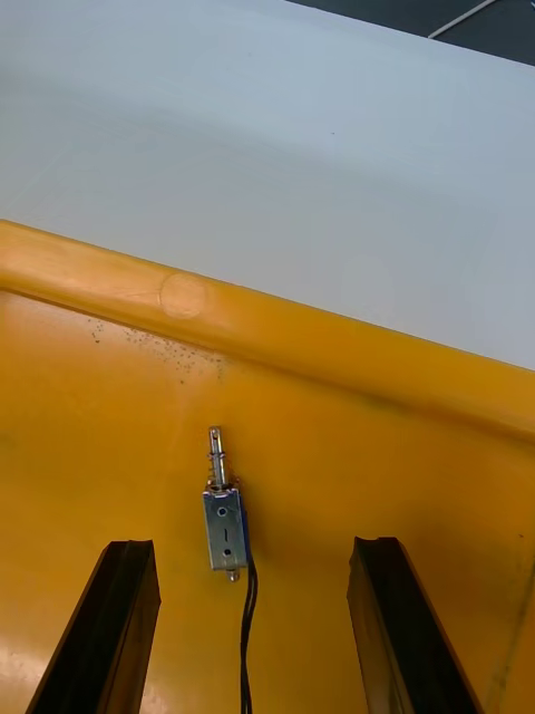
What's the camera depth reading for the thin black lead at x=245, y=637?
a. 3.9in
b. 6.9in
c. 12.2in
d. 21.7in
b.
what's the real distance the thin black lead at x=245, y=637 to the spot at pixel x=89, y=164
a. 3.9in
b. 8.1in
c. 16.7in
b.
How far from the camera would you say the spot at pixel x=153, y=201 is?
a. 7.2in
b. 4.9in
a.
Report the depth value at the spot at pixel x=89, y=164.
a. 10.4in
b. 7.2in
b.
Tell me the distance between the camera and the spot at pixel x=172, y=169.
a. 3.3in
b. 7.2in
b.
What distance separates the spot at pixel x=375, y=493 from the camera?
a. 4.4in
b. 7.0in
b.
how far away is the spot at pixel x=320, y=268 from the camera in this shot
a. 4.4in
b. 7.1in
b.
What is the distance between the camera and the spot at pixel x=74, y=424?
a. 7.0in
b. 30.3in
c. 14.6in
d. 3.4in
a.
